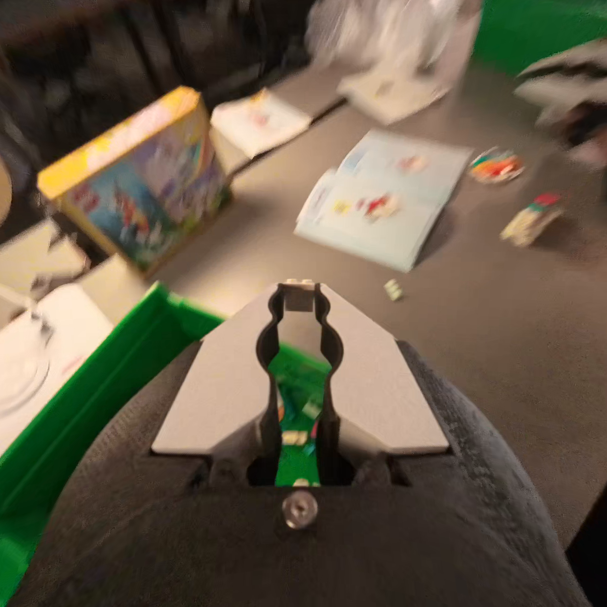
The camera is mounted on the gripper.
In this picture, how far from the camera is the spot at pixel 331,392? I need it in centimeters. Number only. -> 7.6
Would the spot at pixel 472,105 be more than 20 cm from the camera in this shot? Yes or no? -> Yes
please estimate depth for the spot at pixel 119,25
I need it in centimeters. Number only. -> 296.1
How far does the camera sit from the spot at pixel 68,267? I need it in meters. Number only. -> 0.436
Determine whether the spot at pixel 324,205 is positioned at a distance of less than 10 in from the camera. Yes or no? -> No
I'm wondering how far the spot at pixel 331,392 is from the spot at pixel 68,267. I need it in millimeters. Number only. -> 520
